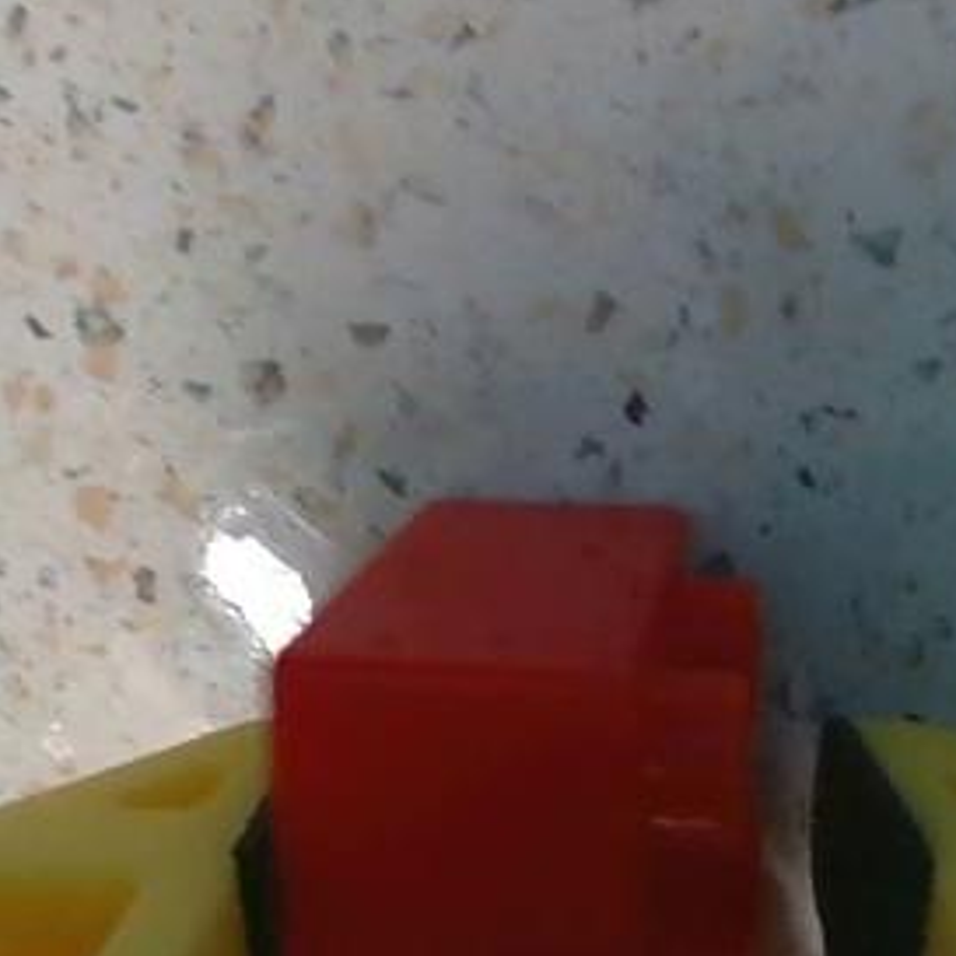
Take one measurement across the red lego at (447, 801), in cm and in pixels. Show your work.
Actual size ~ 2.7 cm
Edge pixels: (267, 801), (758, 801)
Apparent size = 758 - 267 = 491 px
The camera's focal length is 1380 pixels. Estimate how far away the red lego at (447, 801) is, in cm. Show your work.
Distance from the camera = focal length * actual size / apparent size = 1380 * 2.7 / 491 = 7.6 cm
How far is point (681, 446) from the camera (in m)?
0.097
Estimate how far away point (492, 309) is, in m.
0.098
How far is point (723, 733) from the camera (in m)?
0.075
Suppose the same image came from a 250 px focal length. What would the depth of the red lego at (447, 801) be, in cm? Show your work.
Distance from the camera = focal length * actual size / apparent size = 250 * 2.7 / 491 = 1.4 cm
